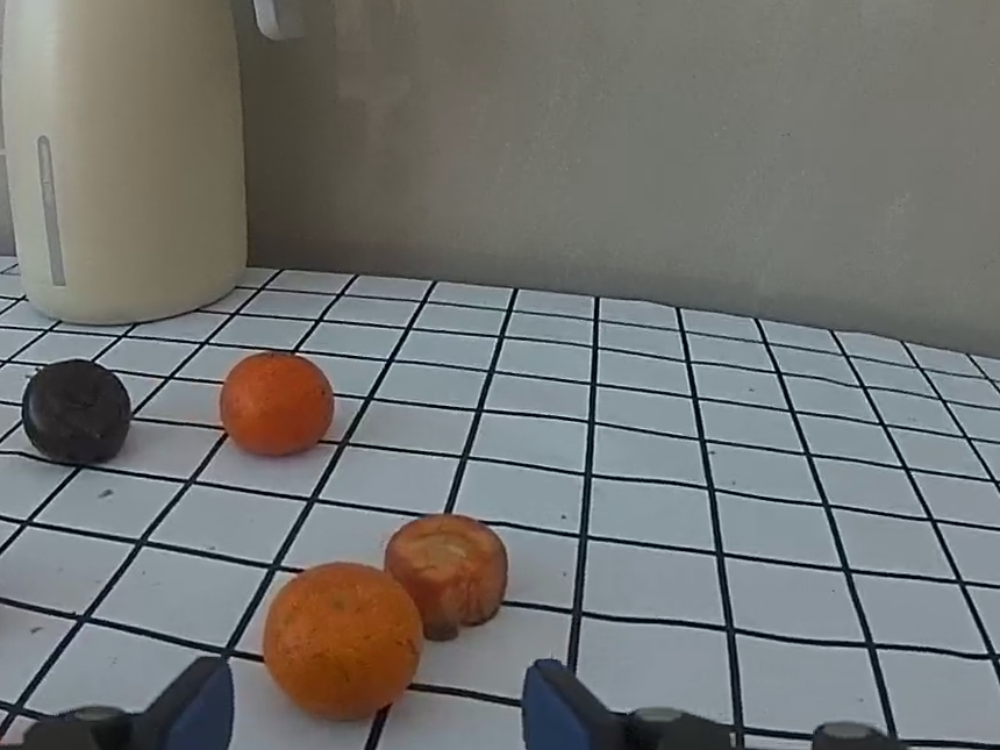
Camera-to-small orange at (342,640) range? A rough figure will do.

~20cm

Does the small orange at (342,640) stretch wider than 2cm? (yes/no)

yes

